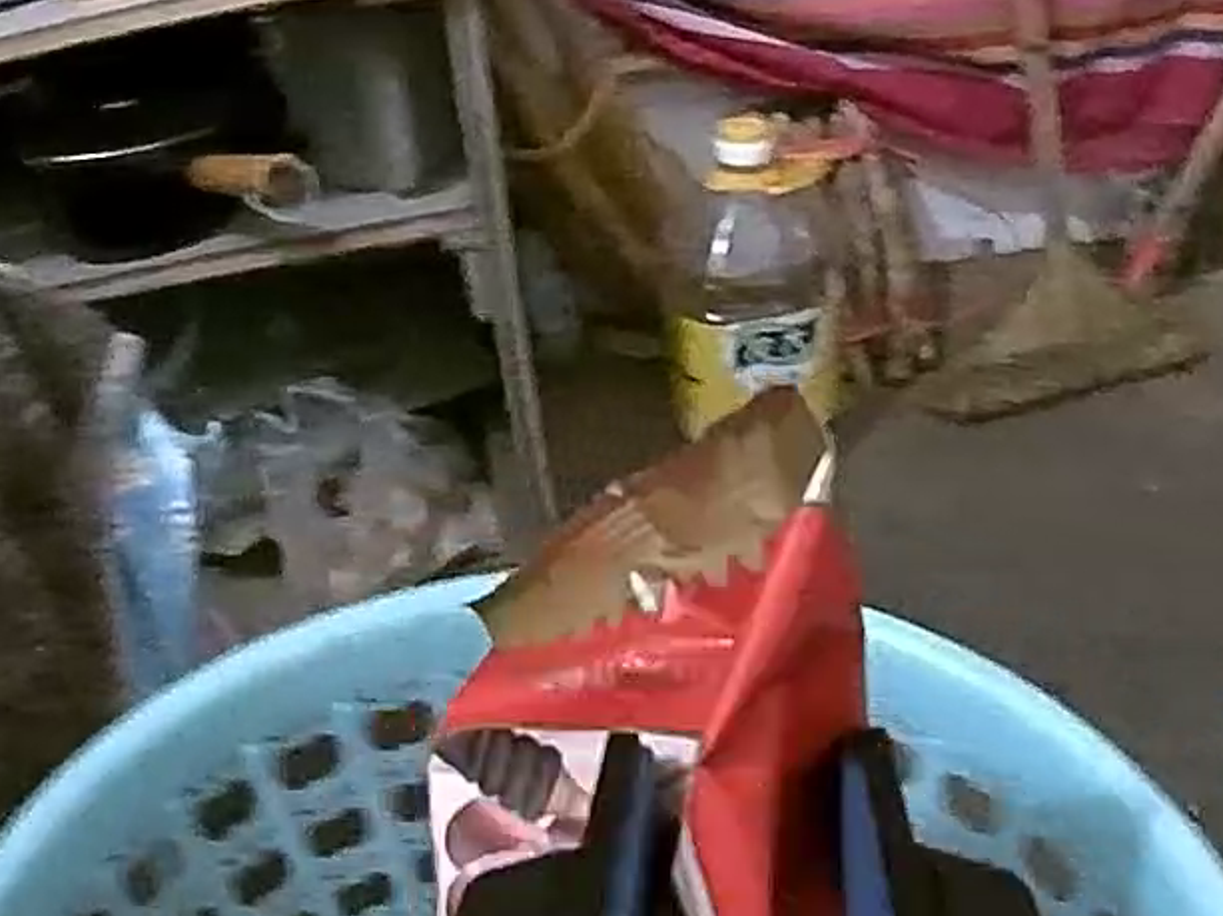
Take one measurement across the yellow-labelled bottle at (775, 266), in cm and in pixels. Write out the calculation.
Actual span ~ 12.9 cm
Endpoints: (684, 277), (828, 261)
Span in pixels = sqrt((828 - 684)**2 + (277 - 261)**2) = 145 px
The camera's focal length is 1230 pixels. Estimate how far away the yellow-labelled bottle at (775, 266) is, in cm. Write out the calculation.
Depth = focal length * actual span / span in pixels = 1230 * 12.9 / 145 = 109.4 cm
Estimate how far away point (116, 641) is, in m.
0.380
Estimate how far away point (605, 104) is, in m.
1.074
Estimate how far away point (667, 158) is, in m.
1.161
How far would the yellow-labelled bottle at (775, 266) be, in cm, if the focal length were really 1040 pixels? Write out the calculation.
Depth = focal length * actual span / span in pixels = 1040 * 12.9 / 145 = 92.5 cm
